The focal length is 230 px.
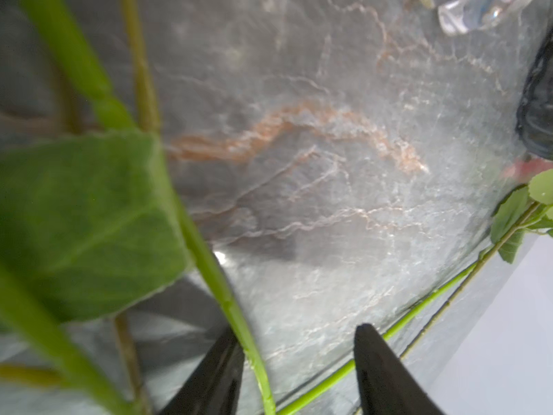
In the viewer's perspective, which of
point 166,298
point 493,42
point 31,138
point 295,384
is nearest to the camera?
point 31,138

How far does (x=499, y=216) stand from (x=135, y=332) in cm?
28.1

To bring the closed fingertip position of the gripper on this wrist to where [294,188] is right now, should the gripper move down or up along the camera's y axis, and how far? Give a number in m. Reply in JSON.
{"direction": "up", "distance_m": 0.055}

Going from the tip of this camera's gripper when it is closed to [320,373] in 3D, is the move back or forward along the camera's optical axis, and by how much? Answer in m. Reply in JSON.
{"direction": "forward", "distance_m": 0.061}

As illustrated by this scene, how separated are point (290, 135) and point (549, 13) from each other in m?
0.17

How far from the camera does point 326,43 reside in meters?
0.07

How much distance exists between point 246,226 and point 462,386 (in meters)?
0.63

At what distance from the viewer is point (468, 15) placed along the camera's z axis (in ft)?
0.28

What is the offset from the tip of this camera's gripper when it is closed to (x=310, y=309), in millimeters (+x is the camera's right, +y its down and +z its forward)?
(10, -1, 22)

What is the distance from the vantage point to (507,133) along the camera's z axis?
0.483 feet

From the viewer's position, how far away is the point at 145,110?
5.3cm

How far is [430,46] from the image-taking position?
83 millimetres

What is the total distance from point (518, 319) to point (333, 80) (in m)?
0.60

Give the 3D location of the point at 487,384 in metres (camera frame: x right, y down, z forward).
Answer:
(0.407, 0.318, 0.419)

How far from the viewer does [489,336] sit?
430mm

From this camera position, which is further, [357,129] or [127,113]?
[357,129]

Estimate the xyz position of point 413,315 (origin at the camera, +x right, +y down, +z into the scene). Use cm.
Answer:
(11.8, 8.7, 19.3)

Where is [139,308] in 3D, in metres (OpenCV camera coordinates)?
(-0.040, 0.028, 0.073)

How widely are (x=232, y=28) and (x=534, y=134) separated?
0.654 ft

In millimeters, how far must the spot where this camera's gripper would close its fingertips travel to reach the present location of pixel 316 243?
36

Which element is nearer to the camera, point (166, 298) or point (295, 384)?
point (166, 298)

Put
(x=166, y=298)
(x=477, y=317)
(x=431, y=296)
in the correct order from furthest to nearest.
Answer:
(x=477, y=317)
(x=431, y=296)
(x=166, y=298)

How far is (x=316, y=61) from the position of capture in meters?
0.07

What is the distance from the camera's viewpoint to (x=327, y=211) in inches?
3.71

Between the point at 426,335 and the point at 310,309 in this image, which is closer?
the point at 310,309

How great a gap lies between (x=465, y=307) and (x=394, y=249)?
29.3 centimetres

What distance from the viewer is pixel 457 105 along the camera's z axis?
0.350 feet
